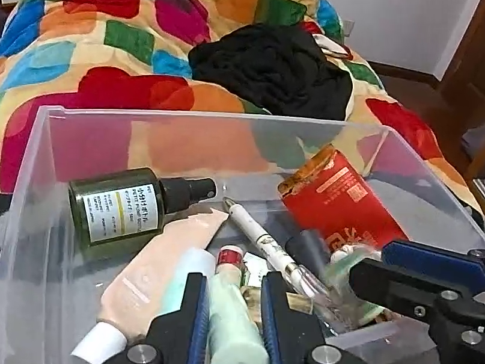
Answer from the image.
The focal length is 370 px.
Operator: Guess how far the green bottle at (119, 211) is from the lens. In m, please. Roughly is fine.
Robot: 0.20 m.
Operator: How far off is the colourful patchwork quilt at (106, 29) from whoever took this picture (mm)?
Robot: I'd say 588 mm.
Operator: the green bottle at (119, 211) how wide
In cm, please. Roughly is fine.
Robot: Around 4 cm, I'd say.
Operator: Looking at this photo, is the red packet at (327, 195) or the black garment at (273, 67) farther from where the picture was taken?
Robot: Farther: the black garment
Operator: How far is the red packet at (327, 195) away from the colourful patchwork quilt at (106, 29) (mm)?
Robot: Estimated: 539 mm.
